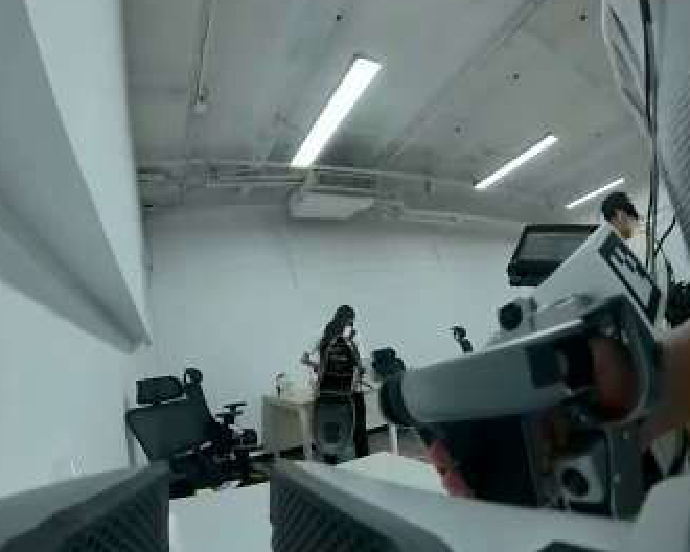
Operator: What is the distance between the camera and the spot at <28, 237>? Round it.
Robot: About 41 cm
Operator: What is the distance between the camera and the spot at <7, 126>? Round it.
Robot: About 23 cm
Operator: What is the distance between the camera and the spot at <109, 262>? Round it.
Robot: About 71 cm
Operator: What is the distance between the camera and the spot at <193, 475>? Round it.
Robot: About 145 cm
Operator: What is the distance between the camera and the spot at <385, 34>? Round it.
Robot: About 225 cm
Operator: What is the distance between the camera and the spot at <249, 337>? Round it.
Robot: About 329 cm
